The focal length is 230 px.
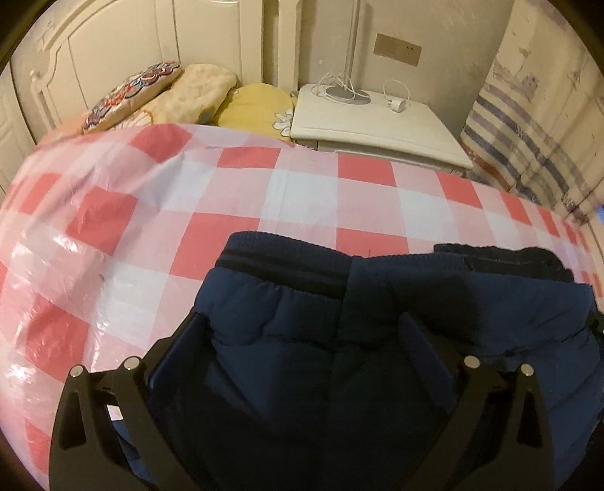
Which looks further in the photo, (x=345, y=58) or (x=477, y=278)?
(x=345, y=58)

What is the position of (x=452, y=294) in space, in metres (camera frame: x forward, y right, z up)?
(0.101, 0.078, -0.023)

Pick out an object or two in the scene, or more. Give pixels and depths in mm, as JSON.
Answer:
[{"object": "pillows", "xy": [196, 94], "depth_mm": 499}, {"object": "navy padded jacket", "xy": [340, 340], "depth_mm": 102}]

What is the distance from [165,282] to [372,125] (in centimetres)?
60.9

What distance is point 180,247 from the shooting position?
0.156 m

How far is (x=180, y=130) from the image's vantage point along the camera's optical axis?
0.212 metres

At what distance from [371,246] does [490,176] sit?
73.7cm

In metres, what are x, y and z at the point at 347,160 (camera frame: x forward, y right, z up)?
(0.214, 0.046, 0.086)

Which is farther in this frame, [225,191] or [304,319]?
[225,191]

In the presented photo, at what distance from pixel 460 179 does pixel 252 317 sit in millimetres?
267

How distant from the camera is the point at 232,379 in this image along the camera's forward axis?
9.4 centimetres

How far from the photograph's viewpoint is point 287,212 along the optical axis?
0.176 meters

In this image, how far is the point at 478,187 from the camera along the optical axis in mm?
217

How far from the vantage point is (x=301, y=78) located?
0.698 meters

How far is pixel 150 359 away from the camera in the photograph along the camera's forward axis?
6.7cm

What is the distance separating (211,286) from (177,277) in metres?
0.054

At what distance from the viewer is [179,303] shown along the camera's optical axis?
0.135m
